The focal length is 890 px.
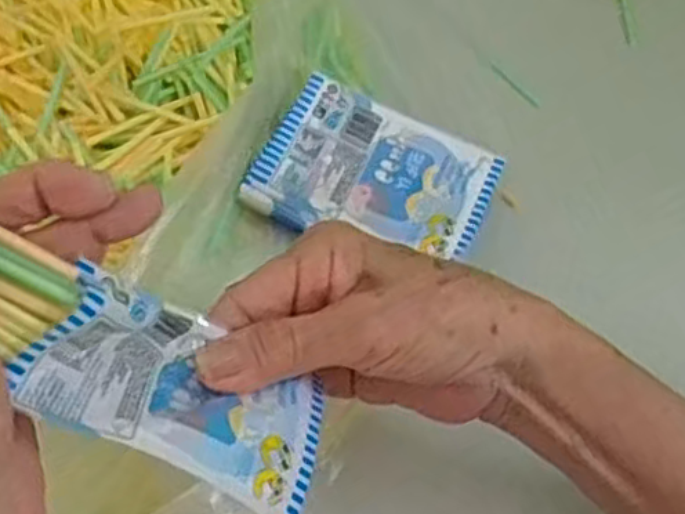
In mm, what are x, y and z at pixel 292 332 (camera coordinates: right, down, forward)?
(-17, 24, 301)

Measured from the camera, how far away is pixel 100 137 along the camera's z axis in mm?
437

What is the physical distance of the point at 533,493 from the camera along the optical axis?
373 millimetres

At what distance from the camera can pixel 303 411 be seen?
0.310 metres

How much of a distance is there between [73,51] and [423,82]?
0.604 feet

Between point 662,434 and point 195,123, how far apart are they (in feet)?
0.840

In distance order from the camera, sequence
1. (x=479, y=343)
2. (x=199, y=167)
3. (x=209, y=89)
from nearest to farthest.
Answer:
(x=479, y=343) → (x=199, y=167) → (x=209, y=89)

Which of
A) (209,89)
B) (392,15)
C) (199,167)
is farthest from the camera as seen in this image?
(392,15)

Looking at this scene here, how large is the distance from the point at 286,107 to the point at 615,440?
0.717 feet

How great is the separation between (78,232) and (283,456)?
9.7cm

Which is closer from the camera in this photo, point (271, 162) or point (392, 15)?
point (271, 162)

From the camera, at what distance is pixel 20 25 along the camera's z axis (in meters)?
0.475

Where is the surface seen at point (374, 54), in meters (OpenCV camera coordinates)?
(0.018, -0.113, 0.485)

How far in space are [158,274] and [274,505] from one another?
12.7 centimetres

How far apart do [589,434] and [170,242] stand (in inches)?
7.30

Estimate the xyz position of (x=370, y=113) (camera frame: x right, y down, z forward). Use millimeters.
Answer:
(14, -71, 433)

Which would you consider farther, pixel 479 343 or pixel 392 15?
pixel 392 15

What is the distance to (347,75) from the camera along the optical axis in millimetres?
476

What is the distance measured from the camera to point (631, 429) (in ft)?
1.023

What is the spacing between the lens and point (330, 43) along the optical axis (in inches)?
18.85

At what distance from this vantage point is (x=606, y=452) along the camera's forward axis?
1.032ft

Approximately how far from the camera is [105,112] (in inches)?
17.30

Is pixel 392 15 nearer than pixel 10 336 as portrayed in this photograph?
No
